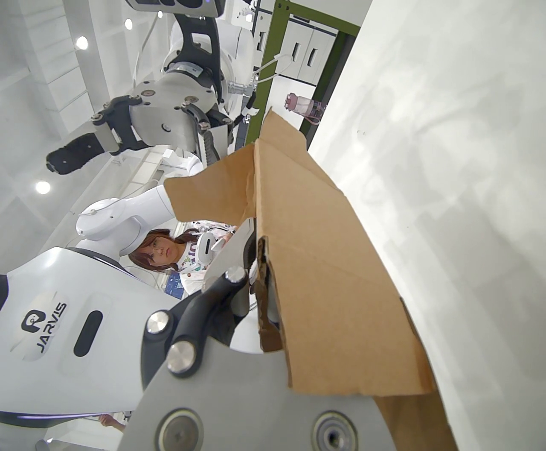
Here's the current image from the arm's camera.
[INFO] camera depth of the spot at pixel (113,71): 4.267 meters
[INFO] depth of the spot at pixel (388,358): 0.064 meters
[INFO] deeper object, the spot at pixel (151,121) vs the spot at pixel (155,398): the spot at pixel (151,121)
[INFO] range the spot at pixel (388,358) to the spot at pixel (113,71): 6.332 meters
